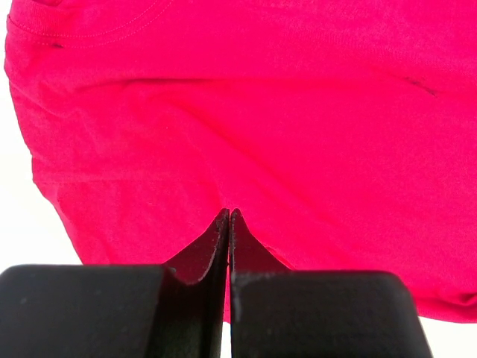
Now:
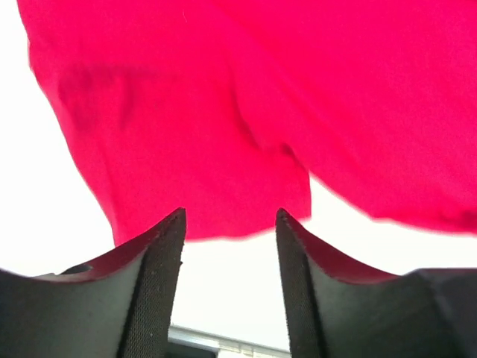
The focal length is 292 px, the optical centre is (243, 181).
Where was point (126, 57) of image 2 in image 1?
[118, 168]
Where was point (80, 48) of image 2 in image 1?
[76, 163]
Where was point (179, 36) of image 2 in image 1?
[166, 149]
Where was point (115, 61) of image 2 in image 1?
[109, 172]
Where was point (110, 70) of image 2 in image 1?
[105, 179]
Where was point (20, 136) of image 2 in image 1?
[30, 233]
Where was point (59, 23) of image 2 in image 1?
[58, 143]
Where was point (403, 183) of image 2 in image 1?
[395, 270]
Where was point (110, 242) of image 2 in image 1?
hidden
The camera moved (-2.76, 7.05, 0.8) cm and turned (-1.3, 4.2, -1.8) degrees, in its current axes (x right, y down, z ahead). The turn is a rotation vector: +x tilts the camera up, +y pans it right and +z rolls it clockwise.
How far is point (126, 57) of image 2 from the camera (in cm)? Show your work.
In image 1: (118, 168)
Lens distortion: small
With the camera's turn undone = (118, 168) rotated by (1.3, -4.2, 1.8) degrees = (92, 156)
Shift in y = 156 − 57 = 99 px
Pixels from centre = 156 − 181 = -25 px
Depth = (focal length × move down − pixels from centre × move ahead) / shift = (292 × 7.05 − (-25) × 0.8) / 99 = (2058.6 − (-20)) / 99 = 2078.6 / 99 = 21.0 cm
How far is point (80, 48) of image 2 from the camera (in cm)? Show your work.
In image 1: (76, 163)
Lens distortion: small
With the camera's turn undone = (76, 163) rotated by (1.3, -4.2, 1.8) degrees = (47, 149)
Shift in y = 149 − 48 = 101 px
Pixels from centre = 149 − 181 = -32 px
Depth = (focal length × move down − pixels from centre × move ahead) / shift = (292 × 7.05 − (-32) × 0.8) / 101 = (2058.6 − (-25.6)) / 101 = 2084.2 / 101 = 20.6 cm
